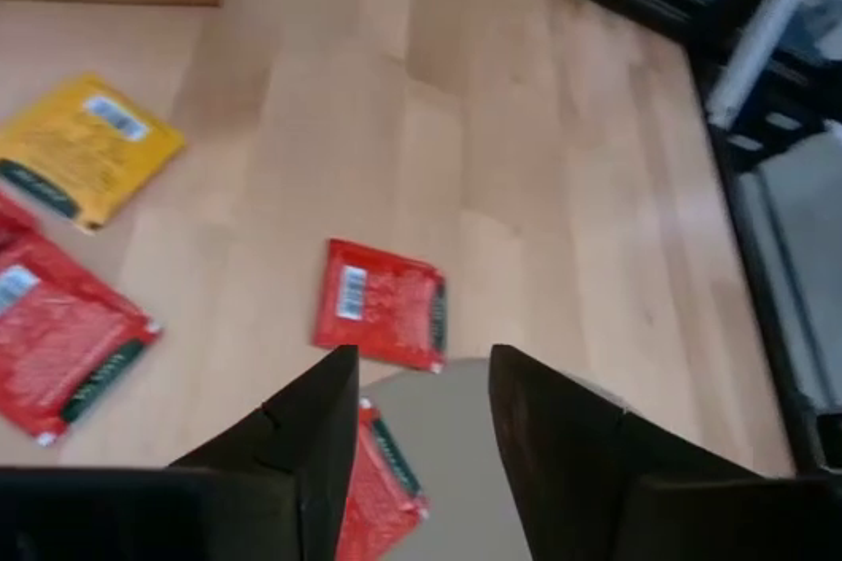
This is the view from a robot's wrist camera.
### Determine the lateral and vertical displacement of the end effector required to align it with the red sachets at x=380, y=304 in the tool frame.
left: 0.9 centimetres; down: 5.4 centimetres

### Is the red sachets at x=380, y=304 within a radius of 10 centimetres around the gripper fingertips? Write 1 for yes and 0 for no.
0

